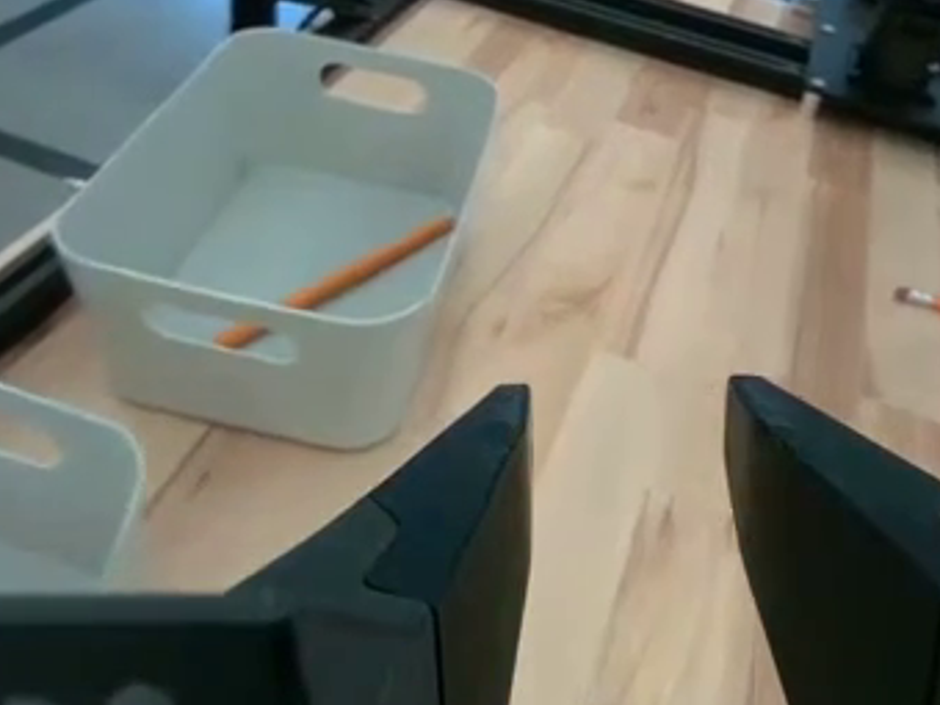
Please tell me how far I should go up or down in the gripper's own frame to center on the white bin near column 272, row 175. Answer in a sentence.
Go 6.7 cm down.

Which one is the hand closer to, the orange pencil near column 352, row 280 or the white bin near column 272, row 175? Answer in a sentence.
The orange pencil — that one's closer.

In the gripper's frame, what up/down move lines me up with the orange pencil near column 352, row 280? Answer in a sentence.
It's 10.1 cm down in the gripper's frame.

